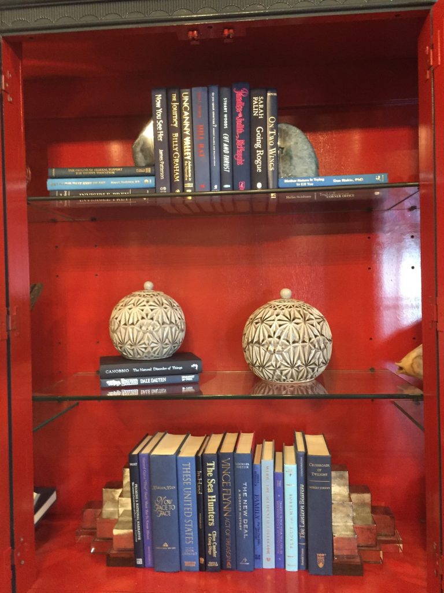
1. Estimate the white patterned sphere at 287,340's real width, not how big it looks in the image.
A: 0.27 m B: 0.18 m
B
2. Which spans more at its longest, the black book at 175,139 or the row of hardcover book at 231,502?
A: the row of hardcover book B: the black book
A
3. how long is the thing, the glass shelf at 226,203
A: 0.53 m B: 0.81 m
B
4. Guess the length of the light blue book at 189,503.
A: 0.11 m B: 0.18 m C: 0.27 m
C
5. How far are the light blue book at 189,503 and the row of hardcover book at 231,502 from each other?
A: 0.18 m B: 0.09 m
B
